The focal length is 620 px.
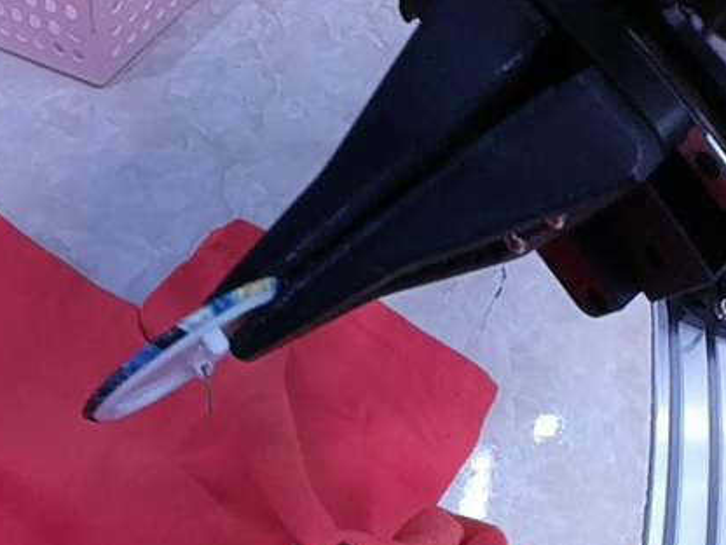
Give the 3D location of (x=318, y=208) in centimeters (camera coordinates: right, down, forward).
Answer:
(-0.7, -1.0, 10.0)

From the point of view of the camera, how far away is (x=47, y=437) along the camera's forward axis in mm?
214

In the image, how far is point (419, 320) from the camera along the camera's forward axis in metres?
0.29

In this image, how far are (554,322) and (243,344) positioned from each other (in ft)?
0.78

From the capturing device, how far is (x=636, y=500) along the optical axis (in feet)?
0.87

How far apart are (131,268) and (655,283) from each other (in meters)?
0.22

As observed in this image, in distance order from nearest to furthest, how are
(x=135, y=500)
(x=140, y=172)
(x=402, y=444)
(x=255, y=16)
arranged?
(x=135, y=500), (x=402, y=444), (x=140, y=172), (x=255, y=16)

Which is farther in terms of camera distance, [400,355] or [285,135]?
[285,135]

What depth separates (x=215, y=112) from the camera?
0.33 meters

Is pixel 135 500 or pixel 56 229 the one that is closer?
pixel 135 500

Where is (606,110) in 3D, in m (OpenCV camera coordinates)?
(0.039, -0.026, 0.092)

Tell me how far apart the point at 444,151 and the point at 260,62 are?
0.972ft

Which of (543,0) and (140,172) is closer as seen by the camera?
(543,0)

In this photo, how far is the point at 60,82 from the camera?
32.0 cm

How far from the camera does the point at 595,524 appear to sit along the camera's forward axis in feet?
0.84

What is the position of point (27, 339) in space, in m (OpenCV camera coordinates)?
(-0.142, 0.029, 0.234)

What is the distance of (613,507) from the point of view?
0.26m

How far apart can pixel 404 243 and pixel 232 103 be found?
0.27m

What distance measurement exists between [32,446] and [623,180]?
0.728 ft

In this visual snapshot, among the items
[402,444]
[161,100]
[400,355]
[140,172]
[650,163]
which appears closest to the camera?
[650,163]

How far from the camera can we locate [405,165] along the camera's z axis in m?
0.10

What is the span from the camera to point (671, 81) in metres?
0.10

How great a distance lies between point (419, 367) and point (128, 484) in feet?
0.43
